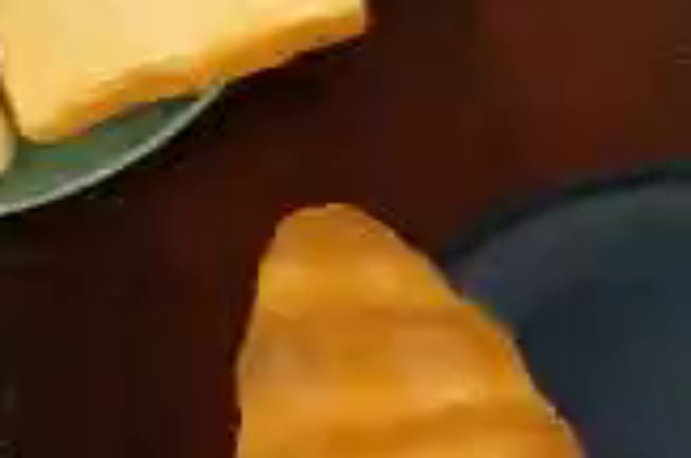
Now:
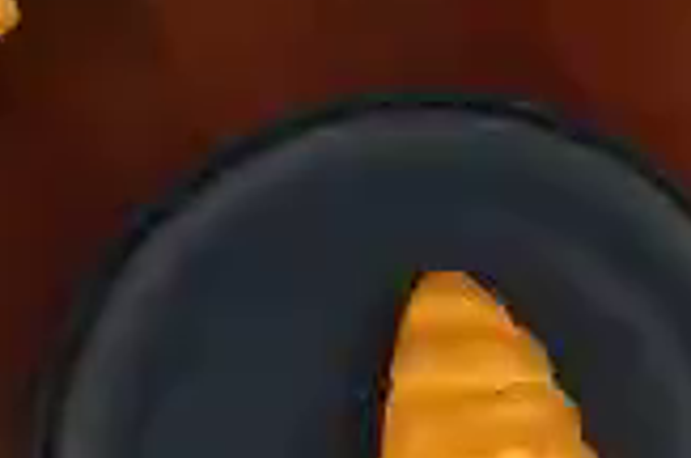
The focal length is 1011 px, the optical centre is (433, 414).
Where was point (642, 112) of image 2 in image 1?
out of view
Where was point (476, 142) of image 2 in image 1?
out of view
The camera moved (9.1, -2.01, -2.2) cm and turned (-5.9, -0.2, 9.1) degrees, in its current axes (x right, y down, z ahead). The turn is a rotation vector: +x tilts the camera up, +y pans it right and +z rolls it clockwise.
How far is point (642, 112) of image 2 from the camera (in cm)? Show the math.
Match in image 1: out of view, so can't triangulate
Depth by eye ≈ 34.0 cm
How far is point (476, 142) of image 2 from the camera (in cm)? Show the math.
Match in image 1: out of view, so can't triangulate
Depth by eye ≈ 33.0 cm
